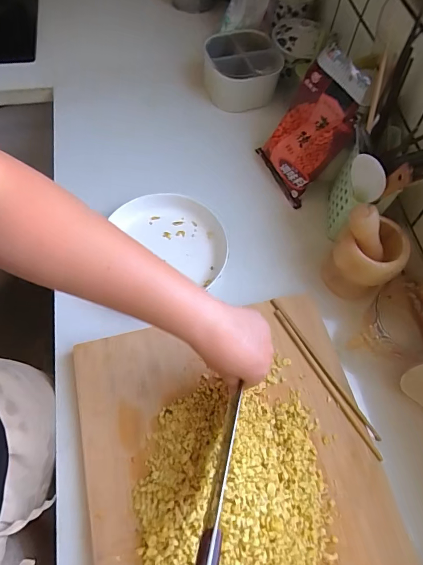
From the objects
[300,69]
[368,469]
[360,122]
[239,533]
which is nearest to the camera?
[239,533]

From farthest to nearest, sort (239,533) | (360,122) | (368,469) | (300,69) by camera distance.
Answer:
(300,69) → (360,122) → (368,469) → (239,533)

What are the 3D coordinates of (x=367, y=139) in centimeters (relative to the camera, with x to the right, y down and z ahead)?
(22.6, -20.6, 51.9)

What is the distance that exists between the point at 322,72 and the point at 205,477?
1.928 feet

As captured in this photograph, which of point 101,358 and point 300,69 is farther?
point 300,69

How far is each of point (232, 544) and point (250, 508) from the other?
1.62 inches

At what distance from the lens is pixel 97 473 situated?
446 mm

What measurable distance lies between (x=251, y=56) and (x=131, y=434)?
2.325 feet

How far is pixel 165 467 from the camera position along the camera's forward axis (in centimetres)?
44.1

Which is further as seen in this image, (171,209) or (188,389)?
(171,209)

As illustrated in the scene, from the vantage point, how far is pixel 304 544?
413 mm

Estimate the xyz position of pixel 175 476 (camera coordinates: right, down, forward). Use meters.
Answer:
(-0.043, 0.235, 0.434)

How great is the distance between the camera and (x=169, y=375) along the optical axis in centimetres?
49.5

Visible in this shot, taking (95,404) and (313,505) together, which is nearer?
(313,505)

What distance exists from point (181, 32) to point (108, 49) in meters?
0.263

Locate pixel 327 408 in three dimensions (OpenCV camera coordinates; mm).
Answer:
(157, 170, 487)

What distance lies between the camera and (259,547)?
0.399m

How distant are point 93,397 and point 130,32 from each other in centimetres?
102.1

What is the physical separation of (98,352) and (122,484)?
0.170 m

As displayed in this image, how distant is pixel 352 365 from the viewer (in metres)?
0.547

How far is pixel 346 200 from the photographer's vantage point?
56.5 cm

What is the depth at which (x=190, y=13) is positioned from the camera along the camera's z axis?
877 mm

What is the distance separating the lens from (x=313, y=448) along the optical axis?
46.3 cm
